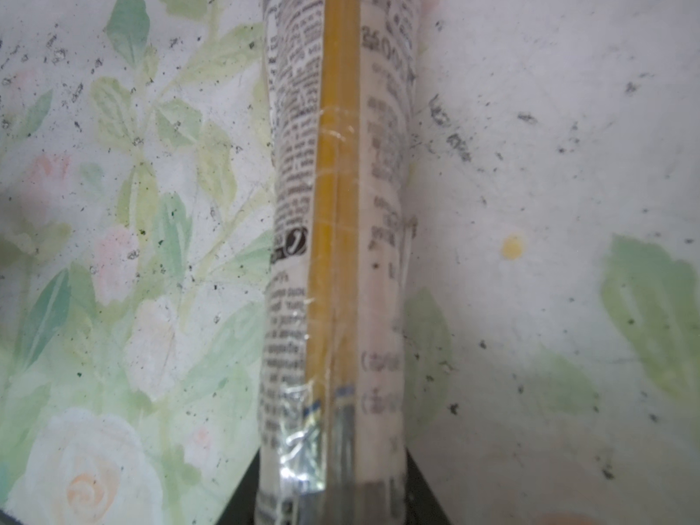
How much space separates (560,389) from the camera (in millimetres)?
103

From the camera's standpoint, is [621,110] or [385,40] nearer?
[385,40]

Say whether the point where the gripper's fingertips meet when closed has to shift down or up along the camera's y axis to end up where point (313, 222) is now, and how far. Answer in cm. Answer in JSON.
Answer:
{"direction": "up", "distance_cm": 6.4}

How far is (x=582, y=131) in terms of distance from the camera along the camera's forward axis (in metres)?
0.118

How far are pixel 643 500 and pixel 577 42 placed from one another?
0.500 feet

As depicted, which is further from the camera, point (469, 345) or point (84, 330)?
point (84, 330)

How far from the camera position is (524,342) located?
0.107 metres

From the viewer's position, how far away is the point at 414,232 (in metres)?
0.122

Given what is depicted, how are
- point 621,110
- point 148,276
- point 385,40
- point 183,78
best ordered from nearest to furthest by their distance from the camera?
point 385,40 < point 621,110 < point 148,276 < point 183,78

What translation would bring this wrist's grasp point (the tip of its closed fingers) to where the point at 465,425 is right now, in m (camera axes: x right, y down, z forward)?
(0.048, -0.001, 0.014)

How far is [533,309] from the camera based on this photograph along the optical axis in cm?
10.9

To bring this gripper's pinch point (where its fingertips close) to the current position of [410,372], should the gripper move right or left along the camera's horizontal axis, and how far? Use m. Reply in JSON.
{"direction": "right", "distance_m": 0.030}

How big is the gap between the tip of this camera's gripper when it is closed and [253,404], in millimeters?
45

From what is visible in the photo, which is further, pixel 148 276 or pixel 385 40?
pixel 148 276

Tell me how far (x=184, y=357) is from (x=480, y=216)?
140 millimetres

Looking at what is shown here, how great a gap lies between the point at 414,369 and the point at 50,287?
19.7cm

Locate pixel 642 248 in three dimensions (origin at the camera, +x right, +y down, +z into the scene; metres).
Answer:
(0.099, -0.004, 0.107)

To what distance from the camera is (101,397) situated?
0.134 metres

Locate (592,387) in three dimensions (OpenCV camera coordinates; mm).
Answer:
(80, 39, 101)

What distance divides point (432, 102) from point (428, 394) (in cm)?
11.2

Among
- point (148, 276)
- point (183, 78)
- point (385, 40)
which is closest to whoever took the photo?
point (385, 40)

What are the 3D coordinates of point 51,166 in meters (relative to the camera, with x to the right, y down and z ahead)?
(-0.181, -0.055, 0.170)

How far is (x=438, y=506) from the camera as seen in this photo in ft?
0.204

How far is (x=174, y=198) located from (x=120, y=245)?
3.8 centimetres

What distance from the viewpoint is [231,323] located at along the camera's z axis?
12.9 centimetres

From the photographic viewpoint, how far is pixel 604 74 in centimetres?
12.1

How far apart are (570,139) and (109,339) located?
8.67 inches
